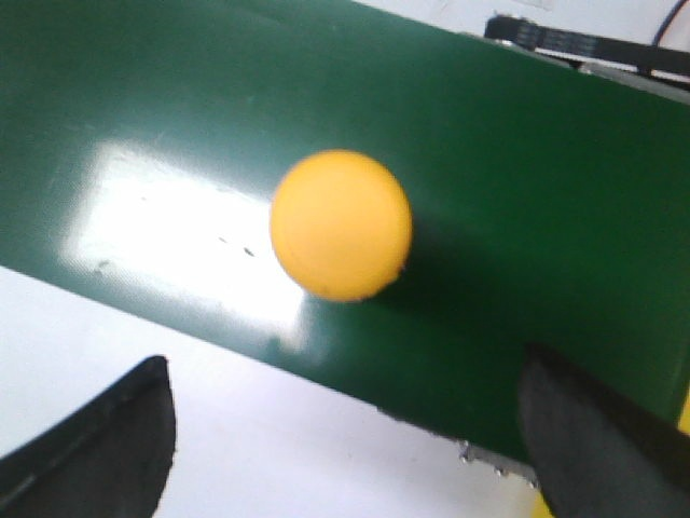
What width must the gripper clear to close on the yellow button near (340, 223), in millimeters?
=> 33 mm
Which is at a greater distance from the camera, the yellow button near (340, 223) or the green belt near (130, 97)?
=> the green belt
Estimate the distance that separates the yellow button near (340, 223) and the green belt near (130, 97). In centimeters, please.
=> 14.0 cm
